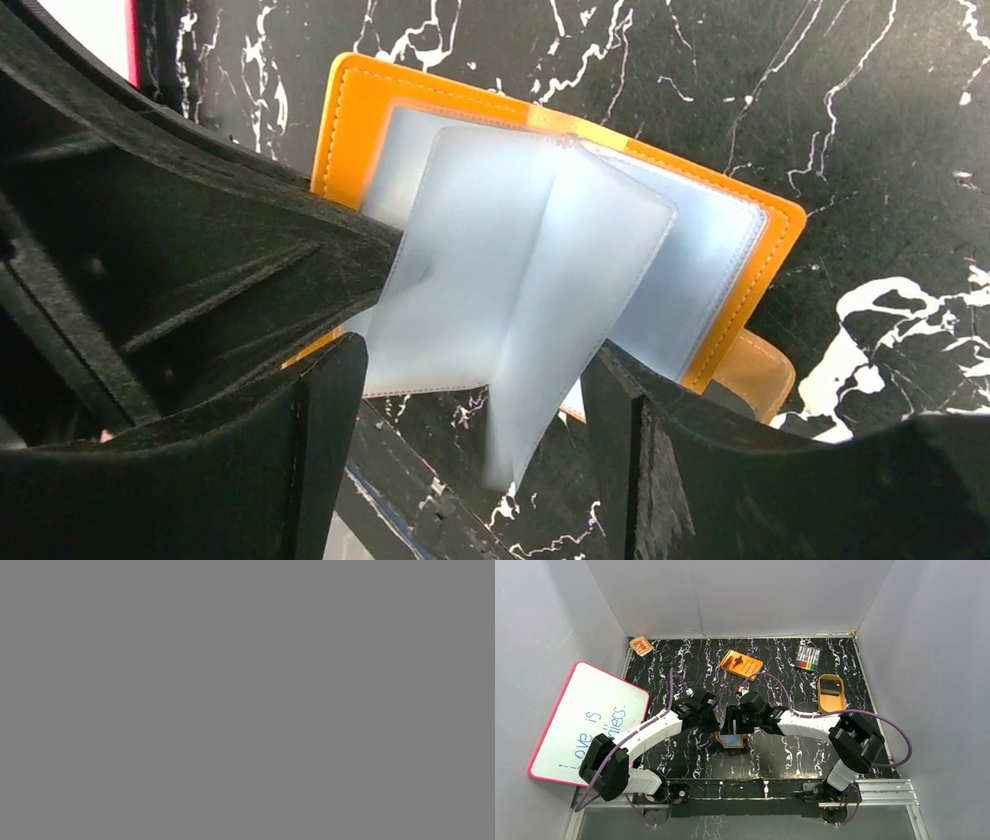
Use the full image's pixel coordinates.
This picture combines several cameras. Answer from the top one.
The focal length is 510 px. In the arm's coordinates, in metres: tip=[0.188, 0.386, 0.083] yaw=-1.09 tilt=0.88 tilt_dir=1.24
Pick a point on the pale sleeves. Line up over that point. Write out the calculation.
Pale sleeves: pixel (526, 258)
Spot straight below the gripper: (493, 334)
Offset right in the image ≈ 0.009 m
Offset up in the image ≈ 0.024 m
Image right, in the arm's axes = (cos(yaw), sin(yaw)) = (cos(-1.09), sin(-1.09)) = (0.462, -0.887)
Image up, in the arm's axes = (-sin(yaw), cos(yaw)) = (0.887, 0.462)
Move = offset right × image right + offset up × image up = 0.009 × (0.462, -0.887) + 0.024 × (0.887, 0.462) = (0.025, 0.003) m
New position = tip + move = (0.188, 0.386) + (0.025, 0.003) = (0.213, 0.389) m
Length of the move = √(0.025² + 0.003²) = 0.025 m
Lined up already (within 0.02 m)? 0.025 ≥ 0.02, so no
